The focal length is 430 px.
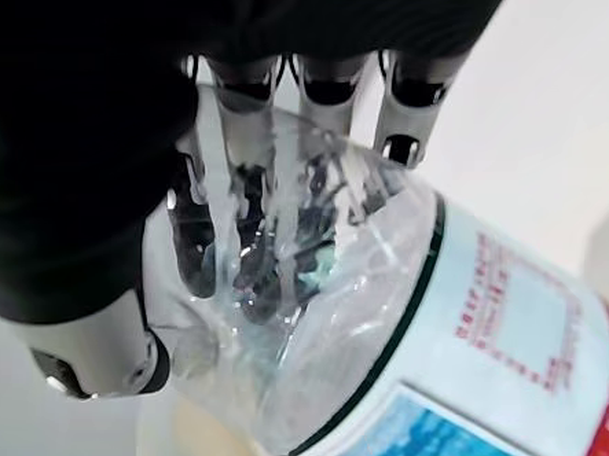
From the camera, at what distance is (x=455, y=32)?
7.0cm

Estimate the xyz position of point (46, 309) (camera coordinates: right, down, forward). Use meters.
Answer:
(-0.039, 0.012, 0.060)

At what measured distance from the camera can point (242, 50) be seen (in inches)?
2.64

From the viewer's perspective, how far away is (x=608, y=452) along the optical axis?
8.3 centimetres

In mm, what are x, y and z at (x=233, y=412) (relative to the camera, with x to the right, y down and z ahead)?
(-15, 41, 90)

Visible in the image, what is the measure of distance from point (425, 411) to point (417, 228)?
33mm

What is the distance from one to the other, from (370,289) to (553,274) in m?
0.044

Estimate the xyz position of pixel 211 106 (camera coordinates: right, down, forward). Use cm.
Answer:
(-1.8, -2.3, 8.5)

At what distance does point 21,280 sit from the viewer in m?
0.056

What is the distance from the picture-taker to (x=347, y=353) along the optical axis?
0.255 ft

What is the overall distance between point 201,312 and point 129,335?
0.017 metres

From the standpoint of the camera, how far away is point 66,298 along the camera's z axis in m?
0.060

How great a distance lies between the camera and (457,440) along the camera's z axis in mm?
77

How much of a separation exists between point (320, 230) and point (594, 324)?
0.055 metres

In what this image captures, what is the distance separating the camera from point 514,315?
8.3 centimetres

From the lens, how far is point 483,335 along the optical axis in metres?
0.079

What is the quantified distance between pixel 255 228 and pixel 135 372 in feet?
0.127

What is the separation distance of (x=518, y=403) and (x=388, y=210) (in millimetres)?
41
